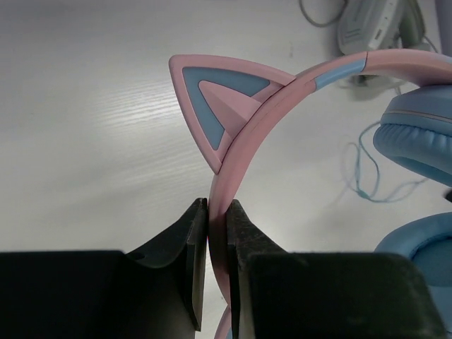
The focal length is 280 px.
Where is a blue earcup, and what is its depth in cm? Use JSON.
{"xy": [413, 135], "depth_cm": 12.7}
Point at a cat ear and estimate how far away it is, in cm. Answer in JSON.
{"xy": [220, 90], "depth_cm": 11.7}
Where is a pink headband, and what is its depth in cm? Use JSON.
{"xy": [248, 118], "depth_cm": 11.9}
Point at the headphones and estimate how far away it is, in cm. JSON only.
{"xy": [233, 99], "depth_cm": 11.7}
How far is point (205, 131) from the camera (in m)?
0.12
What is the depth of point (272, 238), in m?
0.42
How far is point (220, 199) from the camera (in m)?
0.12
